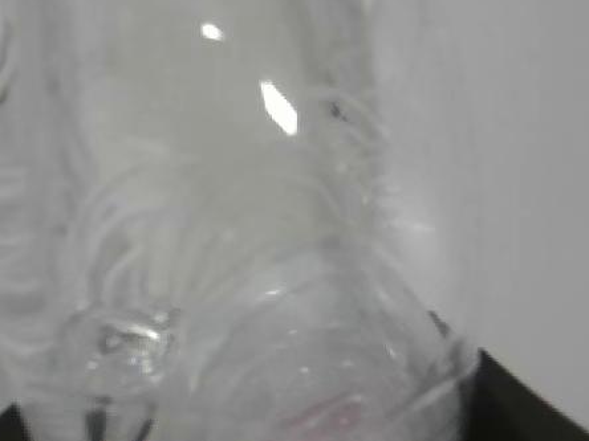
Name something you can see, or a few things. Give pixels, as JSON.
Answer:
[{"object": "bottle", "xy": [211, 330]}]

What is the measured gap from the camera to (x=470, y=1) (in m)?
0.328

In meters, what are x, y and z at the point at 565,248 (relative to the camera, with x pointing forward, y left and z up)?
(0.296, -0.121, -0.012)

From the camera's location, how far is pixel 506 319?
0.989 feet

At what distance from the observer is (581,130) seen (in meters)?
0.300

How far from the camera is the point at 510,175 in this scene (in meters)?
0.311

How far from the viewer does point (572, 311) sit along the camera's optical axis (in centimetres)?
29.1

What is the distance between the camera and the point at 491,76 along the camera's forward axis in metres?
0.322

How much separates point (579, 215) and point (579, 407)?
8.4 centimetres

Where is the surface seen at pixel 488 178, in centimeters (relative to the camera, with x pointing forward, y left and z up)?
(31.5, -9.3, 2.0)

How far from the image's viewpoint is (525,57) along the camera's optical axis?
315 mm

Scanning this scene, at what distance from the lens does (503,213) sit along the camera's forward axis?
309mm

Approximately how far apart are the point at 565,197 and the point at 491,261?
43mm

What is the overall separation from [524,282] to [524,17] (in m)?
0.127
